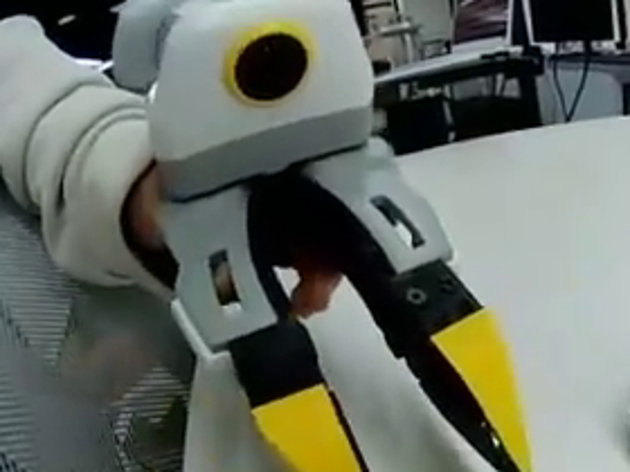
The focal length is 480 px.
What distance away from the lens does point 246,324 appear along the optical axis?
0.133 metres

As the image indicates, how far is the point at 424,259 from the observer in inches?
5.52

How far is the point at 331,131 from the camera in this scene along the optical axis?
0.537 feet

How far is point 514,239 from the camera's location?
0.987 ft

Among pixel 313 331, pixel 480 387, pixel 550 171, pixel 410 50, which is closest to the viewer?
pixel 480 387

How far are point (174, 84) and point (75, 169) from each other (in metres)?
0.146

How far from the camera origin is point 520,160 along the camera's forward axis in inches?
18.75

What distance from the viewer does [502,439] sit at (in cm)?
10.7

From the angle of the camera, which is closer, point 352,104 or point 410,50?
point 352,104

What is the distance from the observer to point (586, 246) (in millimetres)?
266

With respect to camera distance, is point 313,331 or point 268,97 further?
point 313,331

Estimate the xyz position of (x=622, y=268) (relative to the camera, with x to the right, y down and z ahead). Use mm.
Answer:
(171, 12, 229)

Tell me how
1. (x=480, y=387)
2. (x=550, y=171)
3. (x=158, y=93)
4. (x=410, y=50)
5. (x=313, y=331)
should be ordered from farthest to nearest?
(x=410, y=50) → (x=550, y=171) → (x=313, y=331) → (x=158, y=93) → (x=480, y=387)

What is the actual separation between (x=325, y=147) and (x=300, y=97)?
24mm

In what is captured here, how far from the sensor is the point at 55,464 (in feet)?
0.583

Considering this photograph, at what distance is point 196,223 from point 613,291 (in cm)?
20.3

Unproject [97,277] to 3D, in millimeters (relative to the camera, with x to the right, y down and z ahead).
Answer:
(-131, 17, 265)

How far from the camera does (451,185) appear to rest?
44.7 centimetres

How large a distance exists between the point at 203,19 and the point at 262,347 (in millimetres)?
97

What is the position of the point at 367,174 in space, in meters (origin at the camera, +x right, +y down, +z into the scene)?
(0.018, -0.022, 0.165)

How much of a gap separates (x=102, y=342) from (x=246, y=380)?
0.170m

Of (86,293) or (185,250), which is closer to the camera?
(185,250)

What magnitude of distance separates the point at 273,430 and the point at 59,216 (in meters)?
0.213
